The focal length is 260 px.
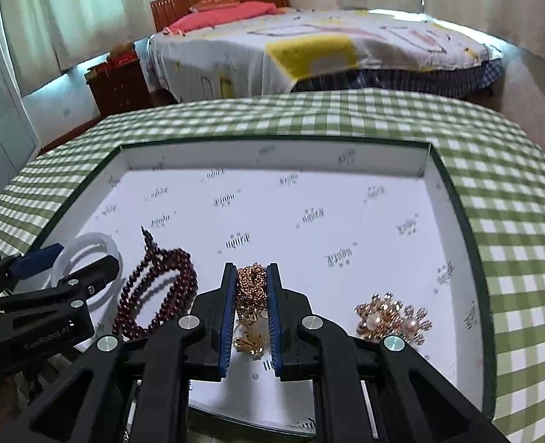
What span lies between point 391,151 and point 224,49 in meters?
0.555

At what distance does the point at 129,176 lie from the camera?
10.86 inches

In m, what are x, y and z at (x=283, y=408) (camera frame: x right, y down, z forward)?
(0.008, 0.096, 0.111)

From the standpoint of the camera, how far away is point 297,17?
106.8 cm

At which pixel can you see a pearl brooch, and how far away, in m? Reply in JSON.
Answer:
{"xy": [390, 316], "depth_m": 0.125}

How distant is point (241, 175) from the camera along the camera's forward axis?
0.245 meters

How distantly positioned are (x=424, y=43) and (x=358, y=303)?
0.986 metres

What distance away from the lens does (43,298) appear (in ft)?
0.304

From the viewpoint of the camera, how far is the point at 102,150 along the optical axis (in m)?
0.347

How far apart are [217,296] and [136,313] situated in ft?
0.334

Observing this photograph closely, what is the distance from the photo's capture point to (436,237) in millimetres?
170

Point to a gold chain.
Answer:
[251, 286]

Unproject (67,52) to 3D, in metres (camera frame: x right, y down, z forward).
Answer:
(-1.663, -1.381, 1.337)

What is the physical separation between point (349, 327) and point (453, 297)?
0.072 metres

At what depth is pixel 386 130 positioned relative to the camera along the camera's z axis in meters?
0.270

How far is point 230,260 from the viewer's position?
0.593 feet

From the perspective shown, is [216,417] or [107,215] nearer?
[216,417]

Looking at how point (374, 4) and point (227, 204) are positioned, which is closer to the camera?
point (227, 204)

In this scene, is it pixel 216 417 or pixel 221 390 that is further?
pixel 221 390

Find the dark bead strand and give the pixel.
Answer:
(157,295)
